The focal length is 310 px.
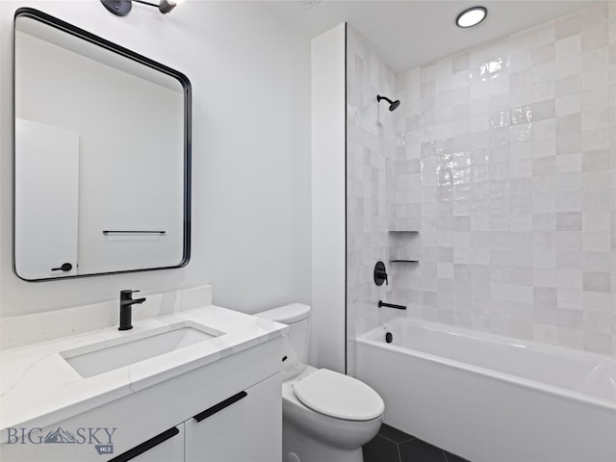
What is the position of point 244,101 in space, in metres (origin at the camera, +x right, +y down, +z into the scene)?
(-0.35, -0.72, 1.72)

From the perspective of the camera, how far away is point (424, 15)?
1.96 metres

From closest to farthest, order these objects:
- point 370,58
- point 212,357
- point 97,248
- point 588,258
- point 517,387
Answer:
1. point 212,357
2. point 97,248
3. point 517,387
4. point 588,258
5. point 370,58

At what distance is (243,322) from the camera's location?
123 centimetres

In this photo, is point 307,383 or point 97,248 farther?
point 307,383

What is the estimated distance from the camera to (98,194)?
1.17m

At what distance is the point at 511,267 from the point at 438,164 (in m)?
0.93

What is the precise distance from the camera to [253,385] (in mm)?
1089

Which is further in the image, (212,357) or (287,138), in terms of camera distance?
(287,138)

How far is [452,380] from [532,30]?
7.64ft

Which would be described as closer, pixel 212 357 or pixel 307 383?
pixel 212 357

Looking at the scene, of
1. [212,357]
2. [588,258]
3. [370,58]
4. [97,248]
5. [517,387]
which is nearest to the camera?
[212,357]

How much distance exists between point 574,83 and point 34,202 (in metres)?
2.86

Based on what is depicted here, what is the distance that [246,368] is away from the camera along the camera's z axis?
1.06 m

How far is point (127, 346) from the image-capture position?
109cm

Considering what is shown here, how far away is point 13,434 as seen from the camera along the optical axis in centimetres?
58

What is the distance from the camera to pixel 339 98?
2.07 m

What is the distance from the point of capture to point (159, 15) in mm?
1348

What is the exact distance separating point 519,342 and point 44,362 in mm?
2530

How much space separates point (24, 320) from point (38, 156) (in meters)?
0.53

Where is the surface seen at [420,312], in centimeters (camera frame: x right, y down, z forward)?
(93, 67, 256)

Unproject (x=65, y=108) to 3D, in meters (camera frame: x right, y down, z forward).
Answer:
(-0.85, -0.43, 1.09)

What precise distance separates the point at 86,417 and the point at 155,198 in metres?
0.87
